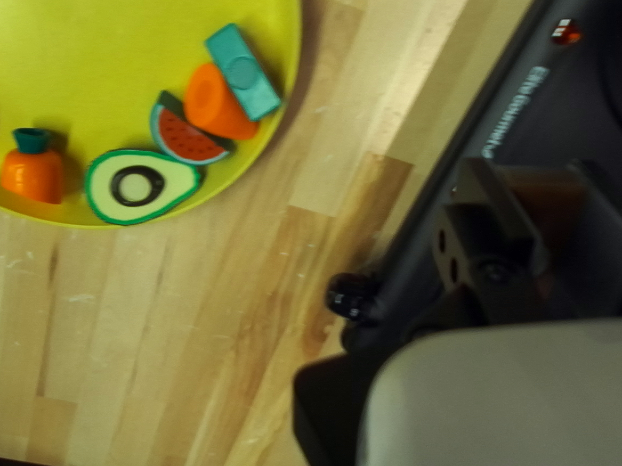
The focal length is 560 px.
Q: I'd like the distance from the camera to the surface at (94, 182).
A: Approx. 33.8 cm.
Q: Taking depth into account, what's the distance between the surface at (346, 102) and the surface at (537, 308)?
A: Approx. 26.4 cm.
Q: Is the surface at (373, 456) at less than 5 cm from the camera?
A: No.
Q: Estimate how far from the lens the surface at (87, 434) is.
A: Approx. 50.9 cm.
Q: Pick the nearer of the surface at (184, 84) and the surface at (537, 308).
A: The surface at (537, 308).
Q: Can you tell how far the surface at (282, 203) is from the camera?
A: Approx. 38.7 cm.
